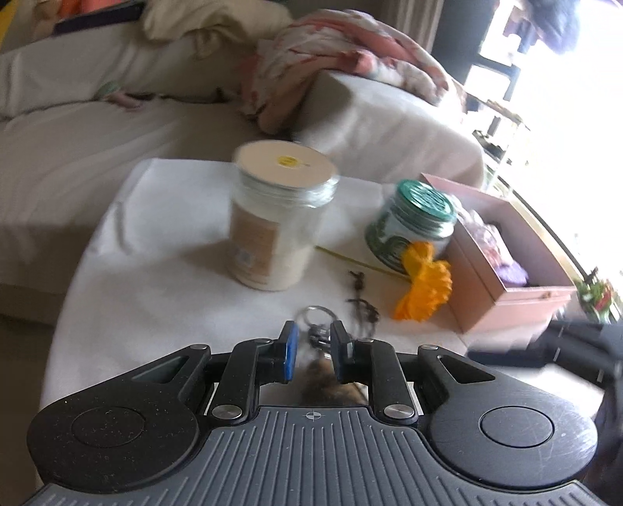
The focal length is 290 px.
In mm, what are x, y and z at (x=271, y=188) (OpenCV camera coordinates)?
(-26, -44, 178)

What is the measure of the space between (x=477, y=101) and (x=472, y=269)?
2421 millimetres

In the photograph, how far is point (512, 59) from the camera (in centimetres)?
167.4

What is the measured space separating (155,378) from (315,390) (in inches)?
5.24

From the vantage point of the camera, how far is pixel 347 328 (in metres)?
0.23

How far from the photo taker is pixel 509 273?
0.31 m

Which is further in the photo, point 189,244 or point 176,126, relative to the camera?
point 176,126

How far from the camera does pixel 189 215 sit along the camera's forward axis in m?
0.28

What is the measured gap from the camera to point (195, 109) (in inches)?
26.46

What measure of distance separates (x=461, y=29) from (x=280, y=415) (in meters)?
1.13

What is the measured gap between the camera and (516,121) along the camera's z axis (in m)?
1.52

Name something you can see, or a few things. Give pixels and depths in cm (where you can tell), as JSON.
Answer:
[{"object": "tall white-lidded jar", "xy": [277, 218], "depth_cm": 19.2}, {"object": "orange fabric flower", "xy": [426, 284], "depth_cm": 23.7}, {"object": "metal ring", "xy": [317, 313]}, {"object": "white cloth-covered table", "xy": [156, 280], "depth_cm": 21.7}, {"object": "green-lidded jar", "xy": [417, 222], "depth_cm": 25.1}, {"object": "grey sofa", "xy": [78, 148], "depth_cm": 43.2}]

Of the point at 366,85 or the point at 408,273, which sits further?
the point at 366,85

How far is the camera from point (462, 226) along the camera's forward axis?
0.28 meters

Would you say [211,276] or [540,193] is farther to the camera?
[540,193]

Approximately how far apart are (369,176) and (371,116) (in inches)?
3.67

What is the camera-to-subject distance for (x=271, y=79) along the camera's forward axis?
567mm

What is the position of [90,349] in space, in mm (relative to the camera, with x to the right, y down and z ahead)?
(-160, 65, 157)
